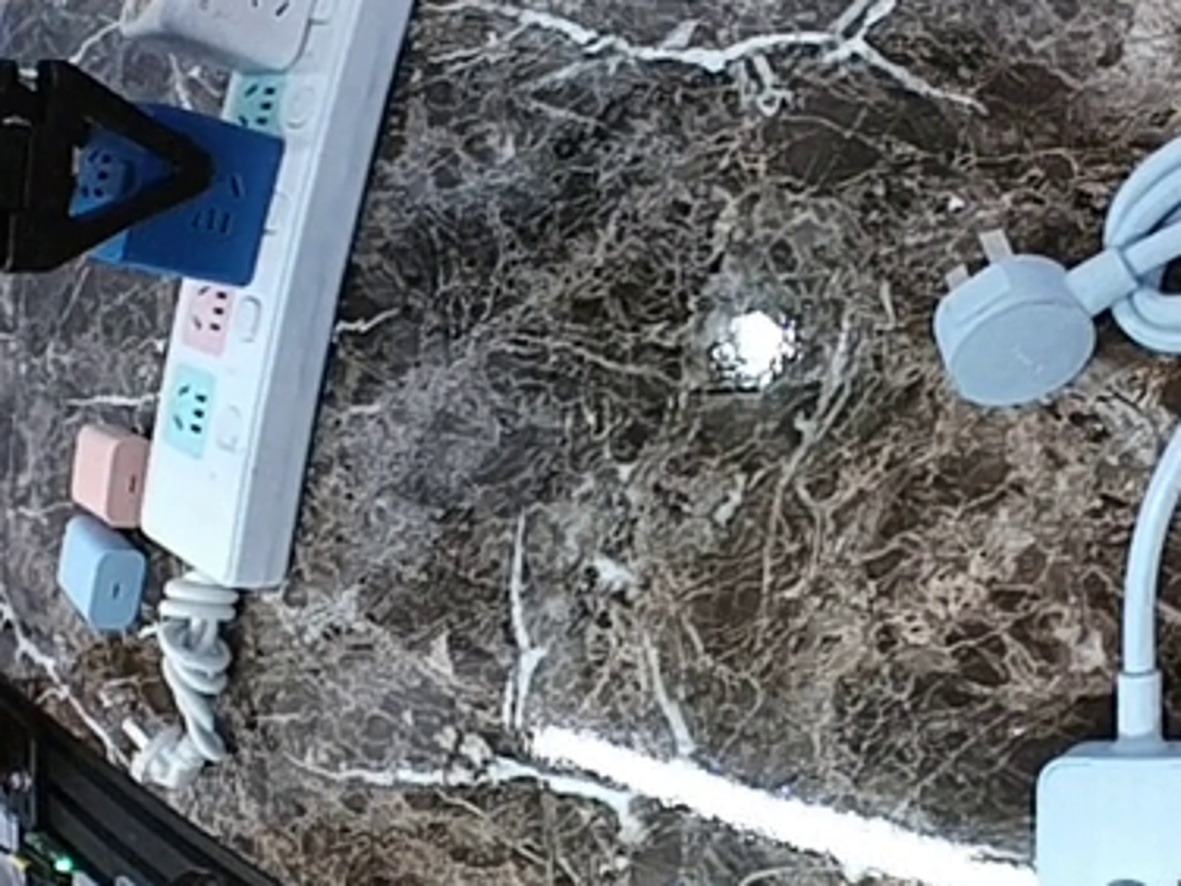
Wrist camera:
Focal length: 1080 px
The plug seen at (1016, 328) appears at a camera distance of 9.3 inches.
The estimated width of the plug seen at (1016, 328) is 1.3 inches.
